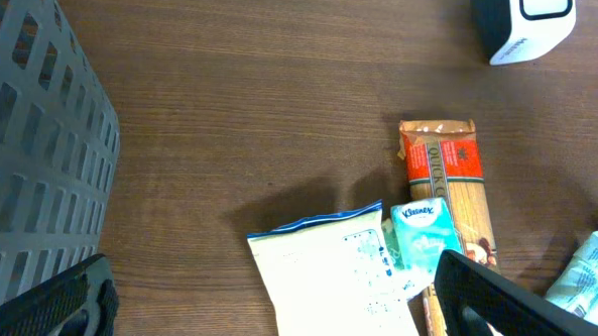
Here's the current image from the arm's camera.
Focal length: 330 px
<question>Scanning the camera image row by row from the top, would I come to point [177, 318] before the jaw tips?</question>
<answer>No.</answer>
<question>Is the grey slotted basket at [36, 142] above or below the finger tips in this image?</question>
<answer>Above.</answer>
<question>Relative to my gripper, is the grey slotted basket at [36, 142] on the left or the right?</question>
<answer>Left.</answer>
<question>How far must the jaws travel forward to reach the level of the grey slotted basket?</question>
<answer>About 10.1 cm.</answer>
